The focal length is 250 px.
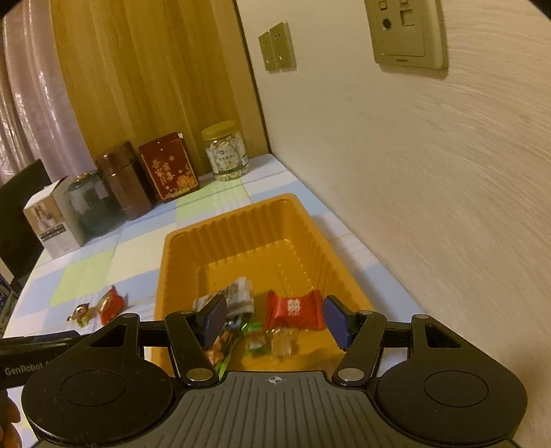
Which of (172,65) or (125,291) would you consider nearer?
(125,291)

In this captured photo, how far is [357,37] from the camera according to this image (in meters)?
0.192

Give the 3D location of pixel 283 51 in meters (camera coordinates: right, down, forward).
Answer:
(0.017, -0.322, 0.358)

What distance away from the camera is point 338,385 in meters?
0.055

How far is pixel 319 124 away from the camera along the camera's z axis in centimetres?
37.6

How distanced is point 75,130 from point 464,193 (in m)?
1.774

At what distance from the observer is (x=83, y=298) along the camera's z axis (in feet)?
1.354

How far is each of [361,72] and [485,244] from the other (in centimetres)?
20.6

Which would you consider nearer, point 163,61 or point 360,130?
point 360,130

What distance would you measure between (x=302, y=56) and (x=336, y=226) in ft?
0.923

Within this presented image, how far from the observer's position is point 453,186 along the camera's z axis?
16.9cm

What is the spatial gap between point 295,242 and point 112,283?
36.4cm

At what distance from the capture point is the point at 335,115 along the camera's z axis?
313 mm

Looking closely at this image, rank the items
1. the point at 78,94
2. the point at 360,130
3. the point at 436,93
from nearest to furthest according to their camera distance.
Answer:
the point at 436,93 → the point at 360,130 → the point at 78,94

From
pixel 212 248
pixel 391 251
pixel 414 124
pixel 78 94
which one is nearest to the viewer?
pixel 414 124

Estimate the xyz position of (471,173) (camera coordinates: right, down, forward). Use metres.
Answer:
(0.147, -0.049, 0.146)

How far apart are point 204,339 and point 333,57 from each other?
0.320 meters

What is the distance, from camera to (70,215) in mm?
545

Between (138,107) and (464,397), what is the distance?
0.762m

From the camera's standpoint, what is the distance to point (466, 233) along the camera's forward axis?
0.171 meters

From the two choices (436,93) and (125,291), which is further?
(125,291)

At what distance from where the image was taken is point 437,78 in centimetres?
13.6

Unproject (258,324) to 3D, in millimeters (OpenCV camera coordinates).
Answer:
(-17, 98, 289)
